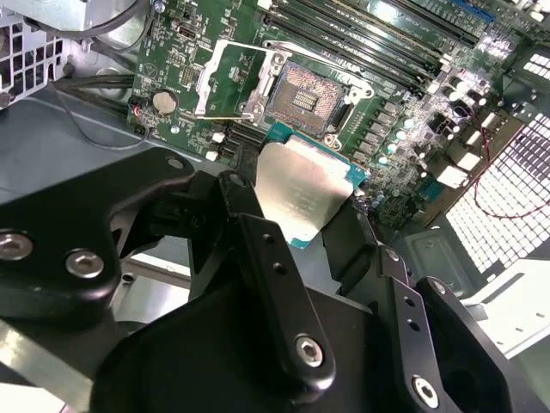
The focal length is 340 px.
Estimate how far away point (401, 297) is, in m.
0.093
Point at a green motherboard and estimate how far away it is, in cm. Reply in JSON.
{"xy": [388, 81], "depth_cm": 28.6}
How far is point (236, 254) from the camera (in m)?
0.085
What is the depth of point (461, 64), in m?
0.278
